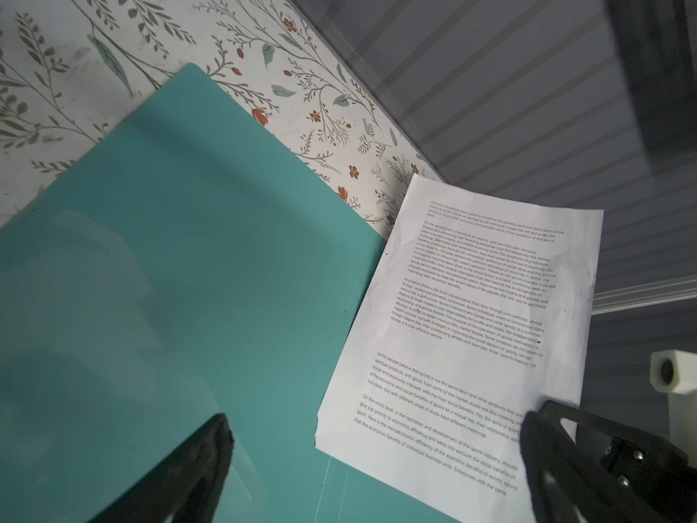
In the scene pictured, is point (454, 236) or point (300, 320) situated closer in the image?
point (300, 320)

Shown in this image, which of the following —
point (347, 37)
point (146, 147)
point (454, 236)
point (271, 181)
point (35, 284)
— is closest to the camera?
point (35, 284)

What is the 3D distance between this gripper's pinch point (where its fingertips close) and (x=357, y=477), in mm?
194

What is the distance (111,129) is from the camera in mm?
206

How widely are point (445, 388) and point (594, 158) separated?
1.539ft

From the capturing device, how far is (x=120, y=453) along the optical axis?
0.543ft

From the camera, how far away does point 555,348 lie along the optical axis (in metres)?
0.251

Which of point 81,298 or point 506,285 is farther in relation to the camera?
point 506,285

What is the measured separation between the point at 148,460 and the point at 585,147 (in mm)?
636

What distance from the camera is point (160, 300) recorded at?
0.644 feet

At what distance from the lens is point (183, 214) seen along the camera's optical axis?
0.219m

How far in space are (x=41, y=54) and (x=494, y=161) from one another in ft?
1.812

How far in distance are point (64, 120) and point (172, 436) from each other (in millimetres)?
187

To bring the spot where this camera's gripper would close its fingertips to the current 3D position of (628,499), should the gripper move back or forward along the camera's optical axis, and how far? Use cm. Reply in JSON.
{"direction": "back", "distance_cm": 3.7}

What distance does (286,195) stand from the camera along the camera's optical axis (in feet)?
0.926

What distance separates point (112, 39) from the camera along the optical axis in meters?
0.222

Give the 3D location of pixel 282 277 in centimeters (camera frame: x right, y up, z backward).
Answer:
(-5.4, -1.3, -25.6)

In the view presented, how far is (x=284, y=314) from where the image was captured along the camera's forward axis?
0.247 meters

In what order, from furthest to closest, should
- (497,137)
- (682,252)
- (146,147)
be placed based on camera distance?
1. (682,252)
2. (497,137)
3. (146,147)

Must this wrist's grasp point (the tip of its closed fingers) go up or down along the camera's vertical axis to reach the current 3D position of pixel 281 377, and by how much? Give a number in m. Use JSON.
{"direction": "down", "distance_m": 0.032}

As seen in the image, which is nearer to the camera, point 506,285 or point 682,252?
point 506,285

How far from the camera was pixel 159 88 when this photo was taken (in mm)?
234

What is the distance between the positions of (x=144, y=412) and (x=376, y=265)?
9.07 inches

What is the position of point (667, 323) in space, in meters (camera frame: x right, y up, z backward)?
(0.752, -0.136, -0.624)

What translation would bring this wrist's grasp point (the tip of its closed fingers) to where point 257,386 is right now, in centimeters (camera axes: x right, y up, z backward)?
(-7.2, -3.3, -12.4)

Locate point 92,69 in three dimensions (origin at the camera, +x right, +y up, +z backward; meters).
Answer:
(-0.167, 0.118, -0.209)

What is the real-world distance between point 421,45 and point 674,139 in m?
0.413
